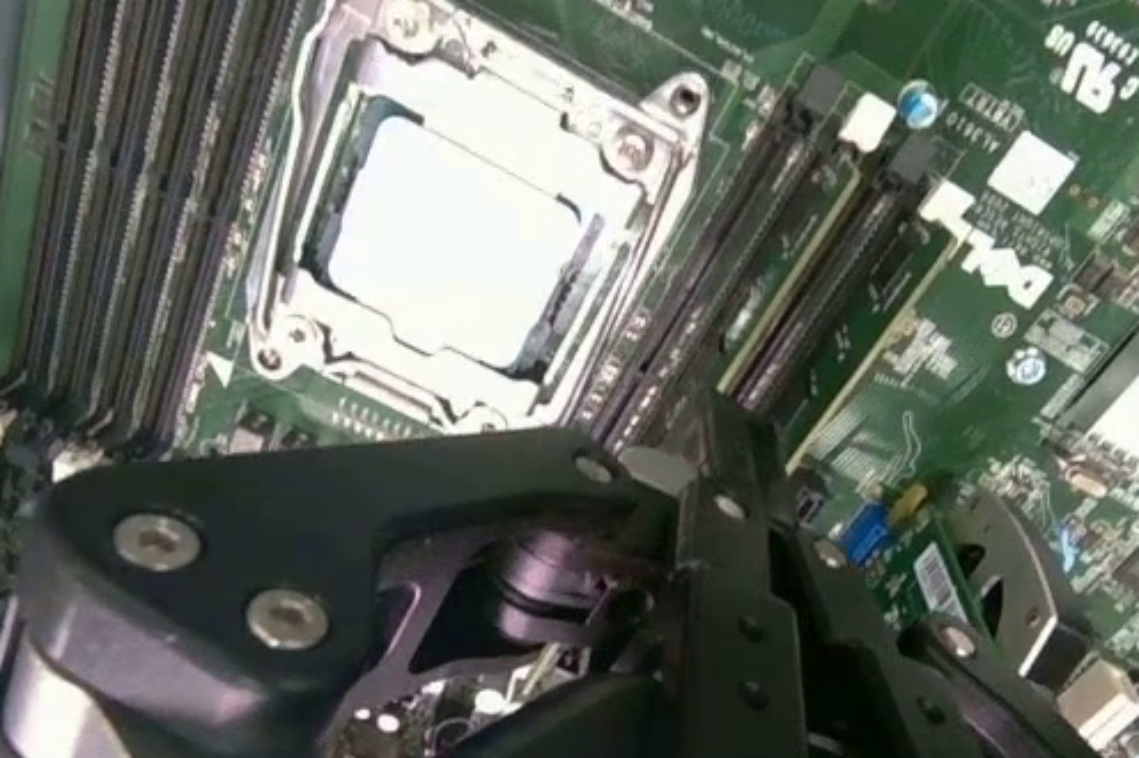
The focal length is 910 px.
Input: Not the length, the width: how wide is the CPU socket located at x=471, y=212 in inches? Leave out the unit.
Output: 3
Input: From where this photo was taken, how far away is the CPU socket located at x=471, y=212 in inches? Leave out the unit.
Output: 7
